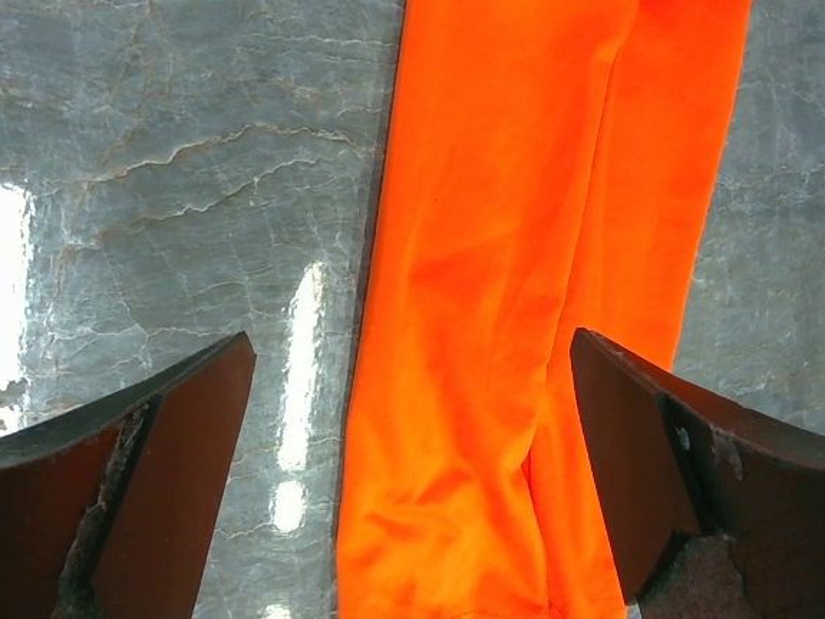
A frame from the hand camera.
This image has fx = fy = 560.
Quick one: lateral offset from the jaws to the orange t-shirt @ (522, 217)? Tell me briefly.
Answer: I'd say 54mm right.
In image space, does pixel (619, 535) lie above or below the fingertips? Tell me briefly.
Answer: In the image, pixel (619, 535) is below the fingertips.
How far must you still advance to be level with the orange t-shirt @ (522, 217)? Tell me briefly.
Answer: Around 115mm forward.
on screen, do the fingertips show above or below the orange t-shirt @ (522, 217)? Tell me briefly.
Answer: In the photo, the fingertips are below the orange t-shirt @ (522, 217).
